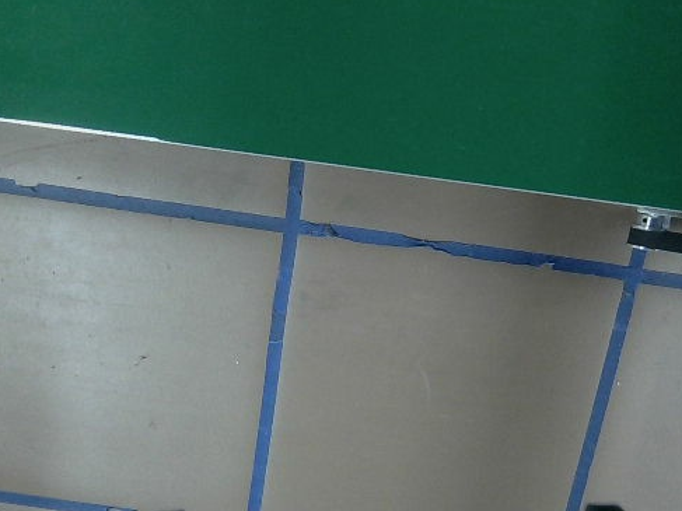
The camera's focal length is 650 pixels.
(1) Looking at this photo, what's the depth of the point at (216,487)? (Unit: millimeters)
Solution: 485 millimeters
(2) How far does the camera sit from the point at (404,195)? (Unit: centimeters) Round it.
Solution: 44 centimeters
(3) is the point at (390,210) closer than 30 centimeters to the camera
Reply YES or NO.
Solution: NO
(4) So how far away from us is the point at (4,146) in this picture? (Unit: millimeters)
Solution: 440 millimeters
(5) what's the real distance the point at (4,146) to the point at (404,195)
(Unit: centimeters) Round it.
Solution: 27 centimeters
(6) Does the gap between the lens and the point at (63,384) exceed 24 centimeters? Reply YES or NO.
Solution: YES
